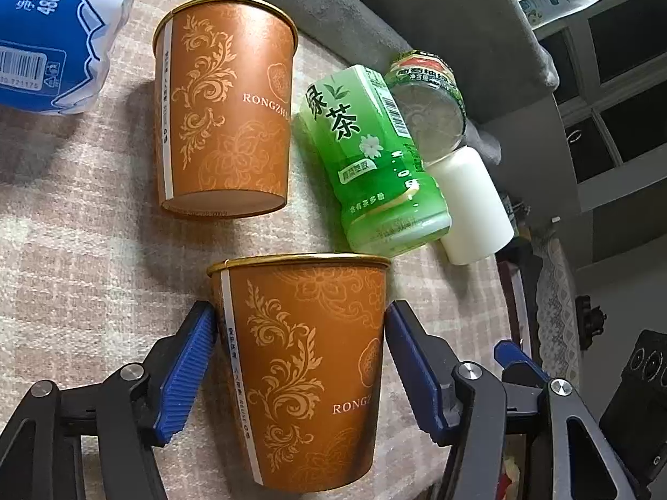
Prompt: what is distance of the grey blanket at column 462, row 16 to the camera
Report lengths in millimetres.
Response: 288 mm

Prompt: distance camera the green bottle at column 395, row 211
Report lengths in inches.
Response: 6.8 in

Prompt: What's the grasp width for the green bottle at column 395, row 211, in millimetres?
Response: 56 mm

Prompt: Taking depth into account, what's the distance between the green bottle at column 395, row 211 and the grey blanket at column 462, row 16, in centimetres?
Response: 28.3 cm

